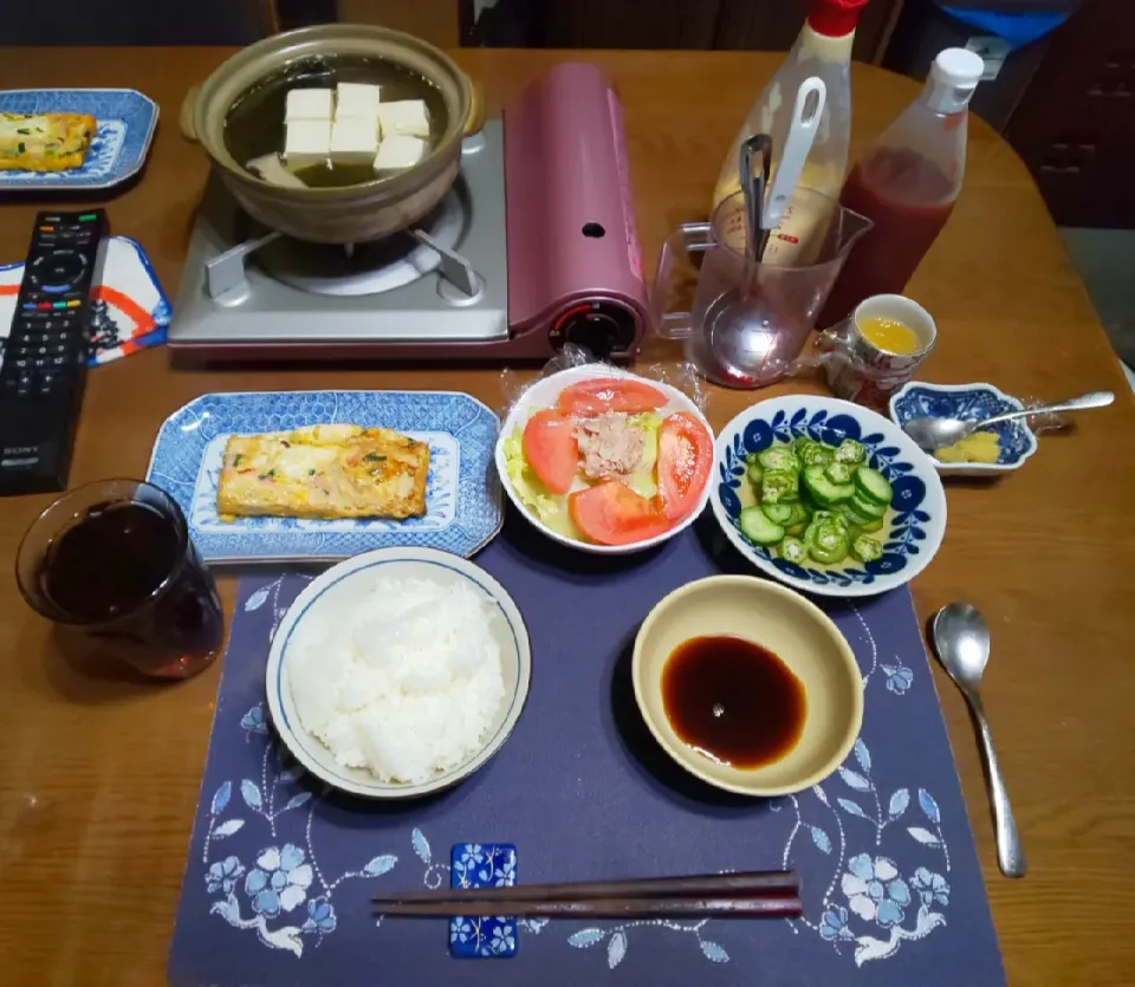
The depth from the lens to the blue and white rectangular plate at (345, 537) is 0.69 m.
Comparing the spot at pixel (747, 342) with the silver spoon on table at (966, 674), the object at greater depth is the spot at pixel (747, 342).
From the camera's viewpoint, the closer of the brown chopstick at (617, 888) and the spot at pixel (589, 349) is the brown chopstick at (617, 888).
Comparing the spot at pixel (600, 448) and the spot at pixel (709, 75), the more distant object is the spot at pixel (709, 75).
